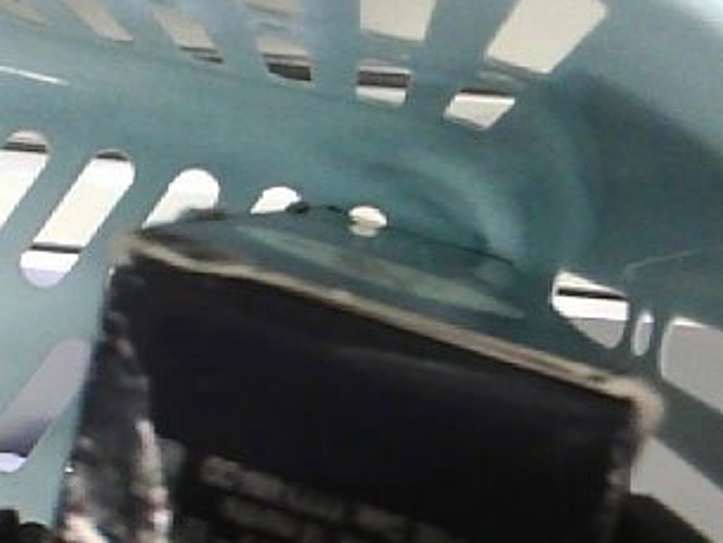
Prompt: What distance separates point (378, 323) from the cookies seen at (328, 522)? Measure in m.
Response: 0.015

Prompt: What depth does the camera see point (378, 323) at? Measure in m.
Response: 0.088

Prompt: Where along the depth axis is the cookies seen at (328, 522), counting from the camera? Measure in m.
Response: 0.086

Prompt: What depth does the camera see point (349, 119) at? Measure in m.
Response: 0.221

